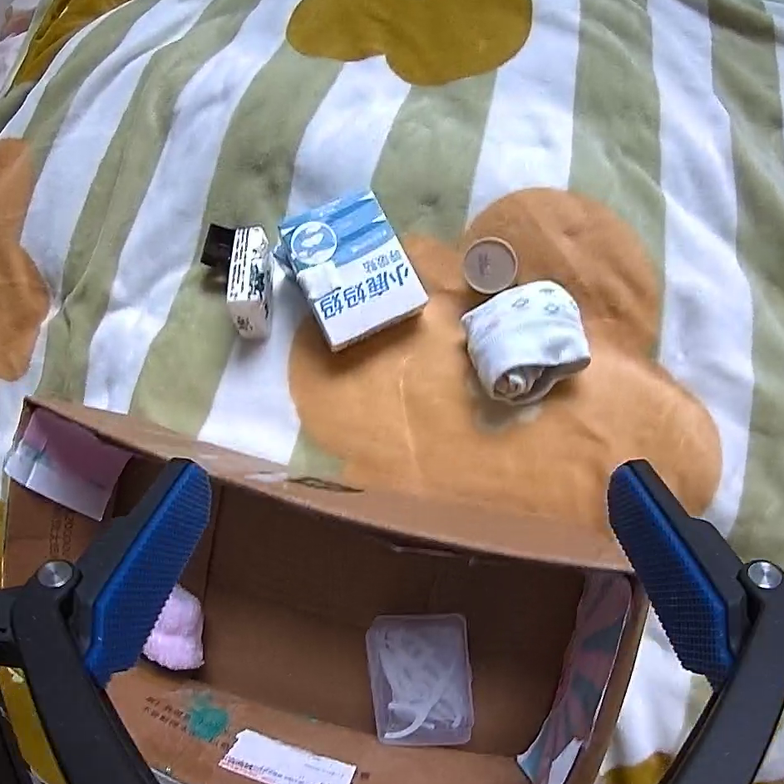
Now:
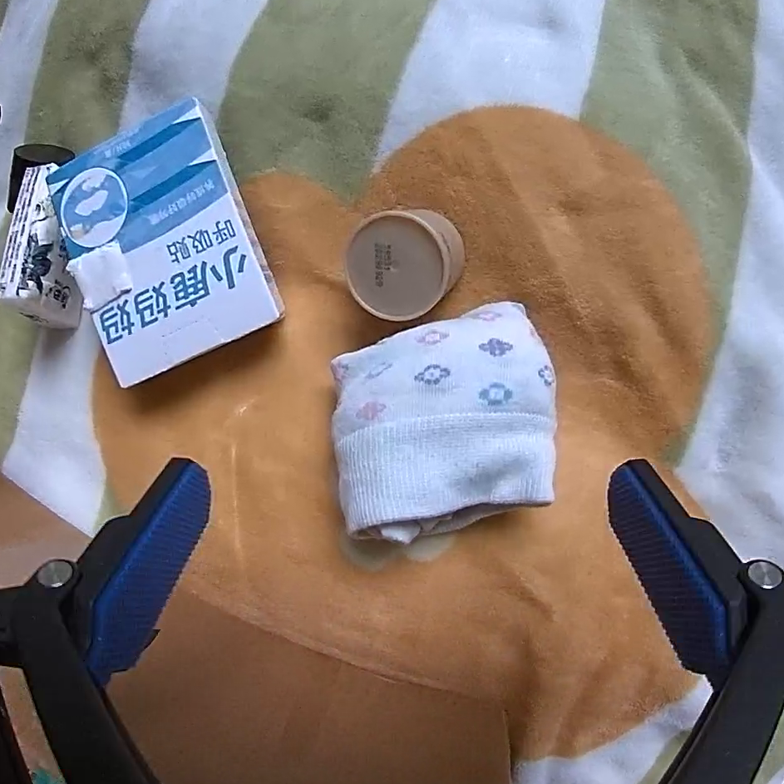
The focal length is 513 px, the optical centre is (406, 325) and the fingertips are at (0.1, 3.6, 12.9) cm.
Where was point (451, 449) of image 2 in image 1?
[537, 333]
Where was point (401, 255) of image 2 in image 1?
[493, 259]
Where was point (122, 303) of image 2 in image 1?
[335, 294]
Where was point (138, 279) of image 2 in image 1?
[345, 281]
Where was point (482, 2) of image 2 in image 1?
[509, 135]
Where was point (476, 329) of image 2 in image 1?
[537, 286]
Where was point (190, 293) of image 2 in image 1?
[378, 288]
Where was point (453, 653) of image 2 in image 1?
[555, 483]
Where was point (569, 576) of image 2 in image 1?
[612, 420]
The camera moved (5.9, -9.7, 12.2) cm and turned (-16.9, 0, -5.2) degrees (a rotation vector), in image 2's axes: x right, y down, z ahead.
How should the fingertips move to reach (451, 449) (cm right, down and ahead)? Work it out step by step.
Same point in image 1: (537, 333)
Lens distortion: small
Without the rotation = (537, 333) rotated by (16.9, 0, 5.2) degrees = (548, 191)
Parallax in y = 191 - 449 = -258 px
Pixels from centre = 191 - 325 = -134 px
Depth = (focal length * move down - pixels from centre * move ahead) / parallax = (513 * (-9.7) - (-134) * 12.2) / (-258) = (-4976.1 - (-1634.8)) / (-258) = -3341.3 / (-258) = 13.0 cm
Right of the camera = (x - centre x) * depth / focal length = (451 - 406) * 13.0 / 513 = 1.1 cm
Down from the camera = (y - centre y) * depth / focal length = (449 - 325) * 13.0 / 513 = 3.1 cm
From the fingertips = (right, down, depth) - fingertips = (1.1, 3.1, 13.0) - (0.1, 3.6, 12.9) = (1.0, -0.5, 0.1) cm
If I closed now, would that point be between the fingertips? yes
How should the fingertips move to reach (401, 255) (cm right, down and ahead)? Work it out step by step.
Same point in image 1: (493, 259)
Lens distortion: small
Without the rotation = (493, 259) rotated by (16.9, 0, 5.2) degrees = (514, 104)
Parallax in y = 104 - 255 = -151 px
Pixels from centre = 104 - 325 = -221 px
Depth = (focal length * move down - pixels from centre * move ahead) / parallax = (513 * (-9.7) - (-221) * 12.2) / (-151) = (-4976.1 - (-2696.2)) / (-151) = -2279.9 / (-151) = 15.1 cm
Right of the camera = (x - centre x) * depth / focal length = (401 - 406) * 15.1 / 513 = -0.1 cm
Down from the camera = (y - centre y) * depth / focal length = (255 - 325) * 15.1 / 513 = -2.1 cm
From the fingertips = (right, down, depth) - fingertips = (-0.1, -2.1, 15.1) - (0.1, 3.6, 12.9) = (-0.2, -5.7, 2.2) cm
If I closed now, would that point be between the fingertips? no
